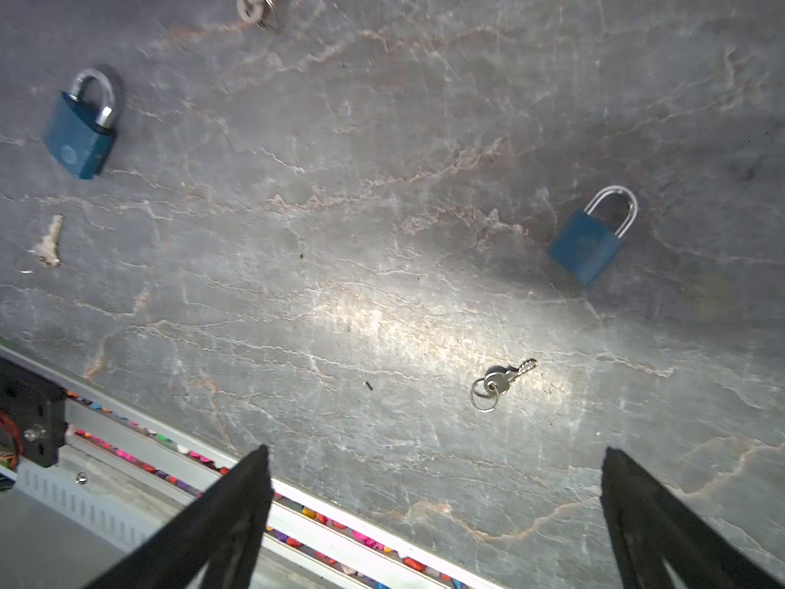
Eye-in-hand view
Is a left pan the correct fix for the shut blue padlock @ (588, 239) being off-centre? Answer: No
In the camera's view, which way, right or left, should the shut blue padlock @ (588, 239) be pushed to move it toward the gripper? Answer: Left
